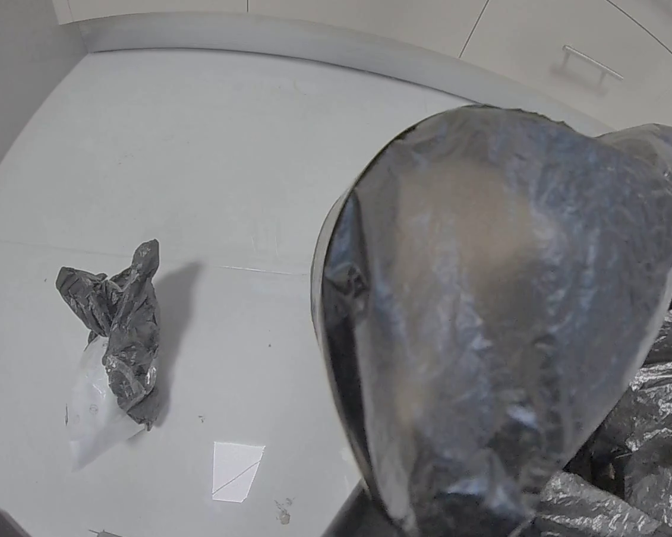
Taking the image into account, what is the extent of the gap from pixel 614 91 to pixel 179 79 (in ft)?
2.78

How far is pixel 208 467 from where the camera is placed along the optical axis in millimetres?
274

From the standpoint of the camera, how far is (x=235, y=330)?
33.7cm

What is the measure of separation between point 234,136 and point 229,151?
0.03 metres

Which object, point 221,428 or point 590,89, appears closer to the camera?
point 221,428

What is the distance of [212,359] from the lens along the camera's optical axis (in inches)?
12.66

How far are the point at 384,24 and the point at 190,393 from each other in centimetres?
59.0

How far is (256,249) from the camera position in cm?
38.0

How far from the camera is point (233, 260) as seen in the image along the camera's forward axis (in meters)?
0.37

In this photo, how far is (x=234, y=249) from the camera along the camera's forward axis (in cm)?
37.7

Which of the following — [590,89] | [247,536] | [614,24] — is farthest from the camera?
[590,89]

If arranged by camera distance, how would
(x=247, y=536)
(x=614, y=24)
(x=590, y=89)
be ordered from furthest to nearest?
(x=590, y=89) → (x=614, y=24) → (x=247, y=536)

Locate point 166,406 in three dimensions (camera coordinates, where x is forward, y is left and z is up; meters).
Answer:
(0.295, 0.183, -0.139)

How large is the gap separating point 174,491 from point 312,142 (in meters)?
0.48

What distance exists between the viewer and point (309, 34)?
0.48m

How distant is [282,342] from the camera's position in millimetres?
337

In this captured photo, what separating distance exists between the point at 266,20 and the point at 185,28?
0.588 ft

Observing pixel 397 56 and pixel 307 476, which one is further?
pixel 397 56

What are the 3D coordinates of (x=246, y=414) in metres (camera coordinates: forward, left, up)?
(0.302, 0.097, -0.148)

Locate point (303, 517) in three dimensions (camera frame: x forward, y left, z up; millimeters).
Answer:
(261, 45, -248)

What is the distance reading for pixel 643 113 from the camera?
41.1 centimetres

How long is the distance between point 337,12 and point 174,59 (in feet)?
1.11

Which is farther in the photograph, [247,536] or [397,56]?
[397,56]
